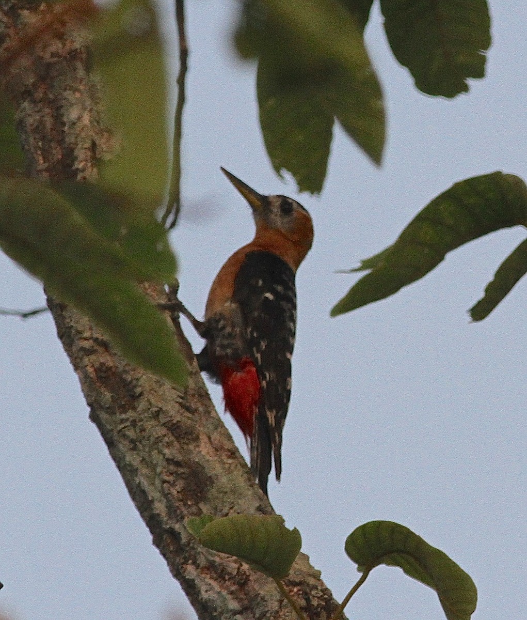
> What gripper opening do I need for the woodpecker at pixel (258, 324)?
2.5 inches
